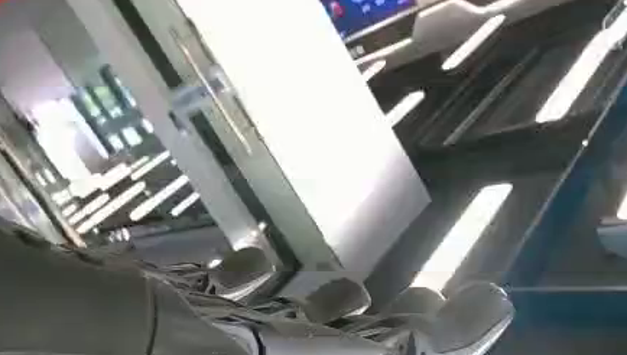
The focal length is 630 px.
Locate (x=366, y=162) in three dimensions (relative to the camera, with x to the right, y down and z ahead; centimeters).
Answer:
(32.4, -9.5, 378.8)

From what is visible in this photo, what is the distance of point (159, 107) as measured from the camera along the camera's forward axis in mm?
3880

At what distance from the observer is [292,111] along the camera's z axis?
11.533 feet

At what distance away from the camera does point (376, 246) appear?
3.762m

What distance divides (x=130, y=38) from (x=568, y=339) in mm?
2838

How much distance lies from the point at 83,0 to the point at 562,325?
10.134 ft

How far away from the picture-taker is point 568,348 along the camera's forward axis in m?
2.347

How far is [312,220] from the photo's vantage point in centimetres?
353.4

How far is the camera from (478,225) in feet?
10.727

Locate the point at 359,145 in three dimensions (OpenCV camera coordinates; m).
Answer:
(0.279, -0.199, 3.774)

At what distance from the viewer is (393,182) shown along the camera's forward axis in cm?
389.8

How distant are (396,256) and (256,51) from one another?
145.2 cm

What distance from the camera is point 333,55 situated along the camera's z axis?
373.1 cm

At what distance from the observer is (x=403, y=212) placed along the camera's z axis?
3.929 m

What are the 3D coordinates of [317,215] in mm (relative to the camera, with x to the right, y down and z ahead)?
(25, 210, 3537)
